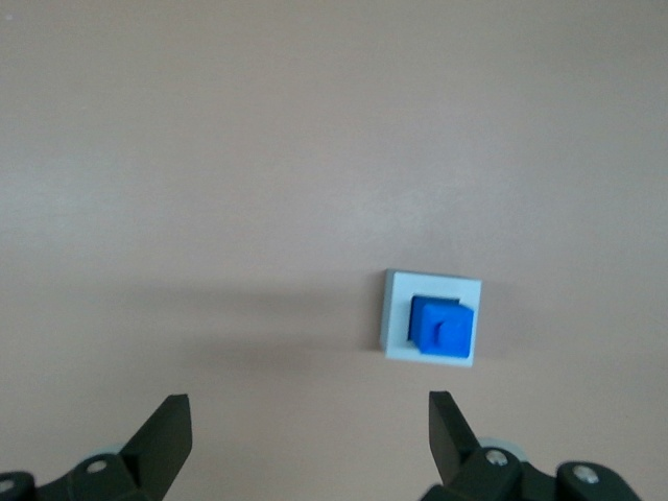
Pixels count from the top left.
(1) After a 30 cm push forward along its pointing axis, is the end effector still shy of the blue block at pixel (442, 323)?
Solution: Nope
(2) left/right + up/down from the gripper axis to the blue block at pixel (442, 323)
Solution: Right by 10.0 cm / down by 3.6 cm
